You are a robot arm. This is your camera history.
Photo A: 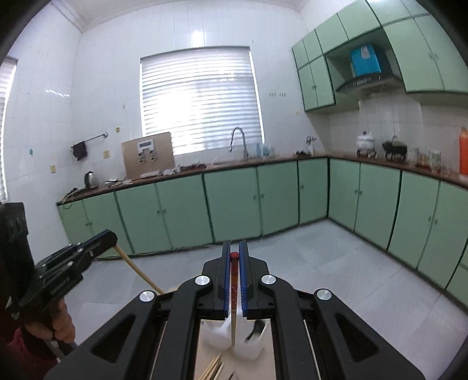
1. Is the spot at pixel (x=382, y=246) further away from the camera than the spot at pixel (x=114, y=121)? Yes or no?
No.
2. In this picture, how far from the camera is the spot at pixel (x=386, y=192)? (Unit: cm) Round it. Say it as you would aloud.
One hundred eight centimetres.
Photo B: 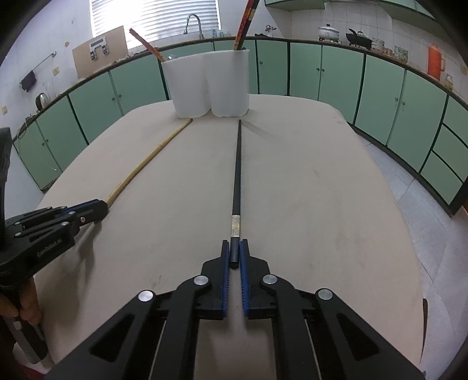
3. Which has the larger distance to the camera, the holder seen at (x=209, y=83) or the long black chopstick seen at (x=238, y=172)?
The holder.
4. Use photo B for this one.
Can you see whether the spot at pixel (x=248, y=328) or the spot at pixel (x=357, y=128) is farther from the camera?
The spot at pixel (x=357, y=128).
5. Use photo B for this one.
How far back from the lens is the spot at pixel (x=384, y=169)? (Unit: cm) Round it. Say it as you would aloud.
Ninety-two centimetres.
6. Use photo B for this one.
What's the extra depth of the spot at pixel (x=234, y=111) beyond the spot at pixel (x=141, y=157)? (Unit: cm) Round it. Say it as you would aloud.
Five centimetres.
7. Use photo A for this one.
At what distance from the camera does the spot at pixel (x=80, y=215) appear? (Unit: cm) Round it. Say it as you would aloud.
One hundred thirty-nine centimetres.
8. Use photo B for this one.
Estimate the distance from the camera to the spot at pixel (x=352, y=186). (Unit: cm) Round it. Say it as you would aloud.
Sixteen centimetres.
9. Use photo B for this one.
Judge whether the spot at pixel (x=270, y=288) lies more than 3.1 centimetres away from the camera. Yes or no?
Yes.
